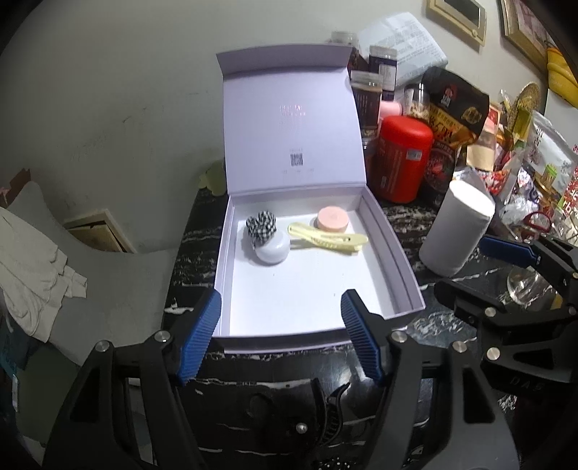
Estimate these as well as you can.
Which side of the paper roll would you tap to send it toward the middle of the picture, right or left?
right
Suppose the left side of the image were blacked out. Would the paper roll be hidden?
no
